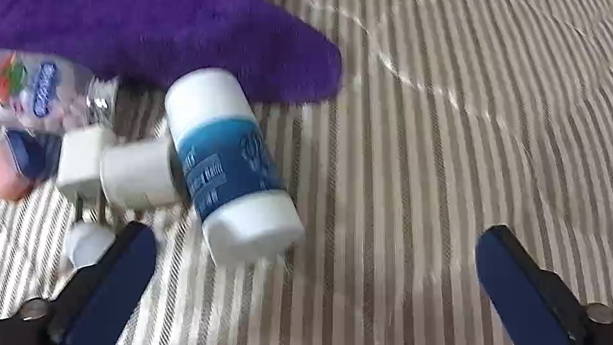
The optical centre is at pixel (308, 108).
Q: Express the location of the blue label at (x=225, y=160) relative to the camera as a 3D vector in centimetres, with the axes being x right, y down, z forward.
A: [-3.4, 1.6, 14.0]
